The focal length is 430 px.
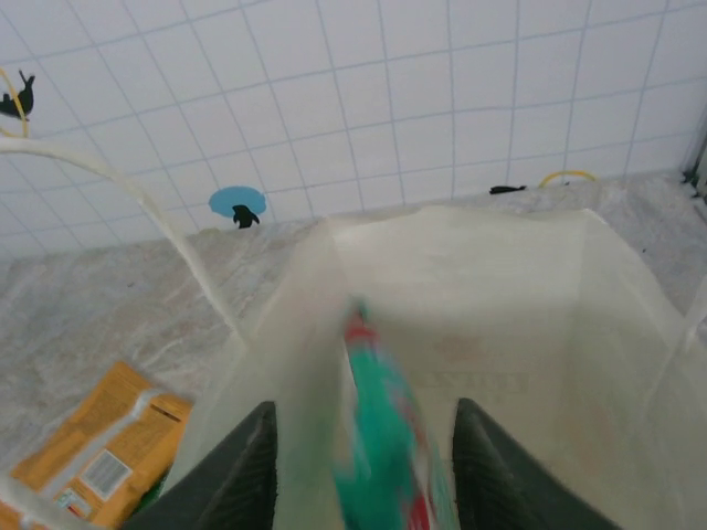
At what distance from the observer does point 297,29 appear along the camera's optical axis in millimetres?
473

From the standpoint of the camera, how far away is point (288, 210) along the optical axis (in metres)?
0.658

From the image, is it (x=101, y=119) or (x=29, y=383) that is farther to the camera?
(x=101, y=119)

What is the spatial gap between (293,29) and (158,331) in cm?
39.4

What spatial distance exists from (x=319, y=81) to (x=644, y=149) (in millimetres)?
422

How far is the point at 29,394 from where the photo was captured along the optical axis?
0.514 metres

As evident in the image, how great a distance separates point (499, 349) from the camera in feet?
0.816

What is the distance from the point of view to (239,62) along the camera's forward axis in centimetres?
50.3

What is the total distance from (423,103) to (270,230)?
0.911 ft

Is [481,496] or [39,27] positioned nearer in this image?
[481,496]

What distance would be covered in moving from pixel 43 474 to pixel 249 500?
44.6 centimetres

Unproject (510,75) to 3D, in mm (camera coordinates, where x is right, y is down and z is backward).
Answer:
(177, -219, -495)

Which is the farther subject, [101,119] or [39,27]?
[101,119]

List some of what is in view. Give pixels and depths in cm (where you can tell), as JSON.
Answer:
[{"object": "blurred teal packet", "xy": [389, 433]}, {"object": "bag", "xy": [497, 281], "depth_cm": 20.8}]

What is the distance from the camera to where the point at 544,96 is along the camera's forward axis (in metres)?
0.510

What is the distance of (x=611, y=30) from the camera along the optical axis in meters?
0.455

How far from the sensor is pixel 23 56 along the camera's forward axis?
51.1cm

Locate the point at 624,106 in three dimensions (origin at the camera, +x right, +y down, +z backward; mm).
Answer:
(320, -191, -512)
